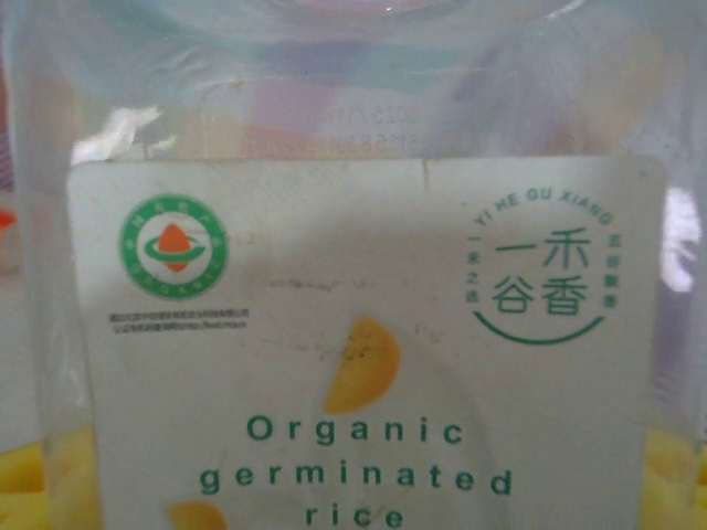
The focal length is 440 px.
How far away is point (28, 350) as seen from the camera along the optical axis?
1.434 feet

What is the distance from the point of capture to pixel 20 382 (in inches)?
16.45

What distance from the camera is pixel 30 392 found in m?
0.414

